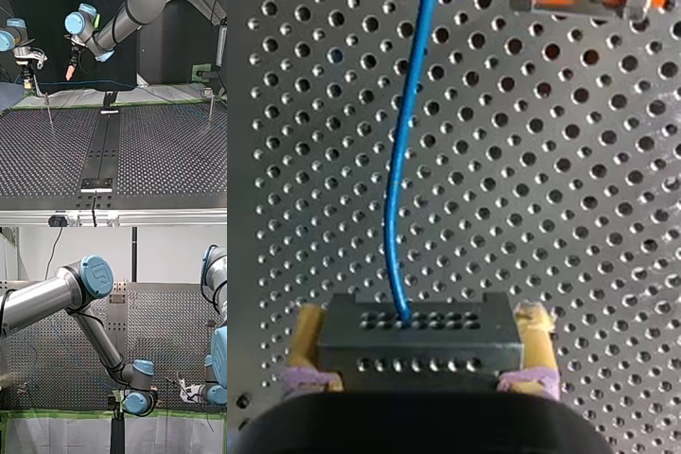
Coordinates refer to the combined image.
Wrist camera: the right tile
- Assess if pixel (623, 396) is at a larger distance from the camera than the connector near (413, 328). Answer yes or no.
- Yes
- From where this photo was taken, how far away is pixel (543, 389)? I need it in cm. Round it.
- Around 11 cm
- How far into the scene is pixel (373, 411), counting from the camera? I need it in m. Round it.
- Around 0.08 m
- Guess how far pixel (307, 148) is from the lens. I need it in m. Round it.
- Around 0.36 m
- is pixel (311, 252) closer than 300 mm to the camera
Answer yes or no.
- No
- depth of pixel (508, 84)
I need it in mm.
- Around 325 mm
